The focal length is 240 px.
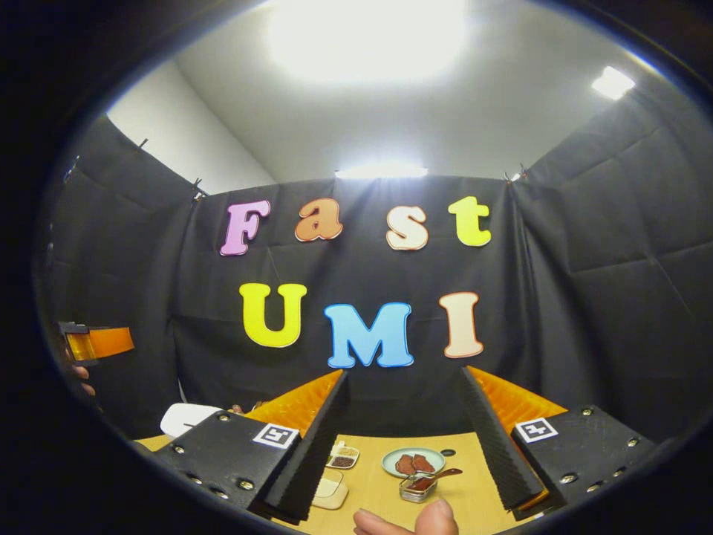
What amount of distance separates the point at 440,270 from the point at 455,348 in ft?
1.203

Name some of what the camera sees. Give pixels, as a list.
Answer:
- wooden spoon (443, 474)
- white rice cooker (187, 417)
- clear chopstick holder (417, 488)

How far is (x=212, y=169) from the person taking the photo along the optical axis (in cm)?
215.9

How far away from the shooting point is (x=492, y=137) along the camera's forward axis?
200.6 centimetres

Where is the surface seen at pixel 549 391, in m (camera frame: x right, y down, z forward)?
(0.669, 0.525, 0.535)

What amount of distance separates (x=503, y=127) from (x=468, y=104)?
539 millimetres

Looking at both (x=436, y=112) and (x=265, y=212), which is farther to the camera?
(x=436, y=112)

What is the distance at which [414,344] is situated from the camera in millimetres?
855

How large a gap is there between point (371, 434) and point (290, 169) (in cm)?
348.3

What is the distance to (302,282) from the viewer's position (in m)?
0.973

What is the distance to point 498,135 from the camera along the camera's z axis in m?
1.941

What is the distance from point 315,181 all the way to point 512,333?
1.235 m

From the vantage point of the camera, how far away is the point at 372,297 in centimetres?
93.0

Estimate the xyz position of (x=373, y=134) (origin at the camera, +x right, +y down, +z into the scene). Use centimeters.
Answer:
(12.5, -172.2, 234.9)

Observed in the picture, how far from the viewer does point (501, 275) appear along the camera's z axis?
879 mm

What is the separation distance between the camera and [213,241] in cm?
108.2

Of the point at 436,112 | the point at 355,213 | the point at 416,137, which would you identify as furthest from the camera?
the point at 416,137

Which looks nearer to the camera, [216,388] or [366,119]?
[216,388]
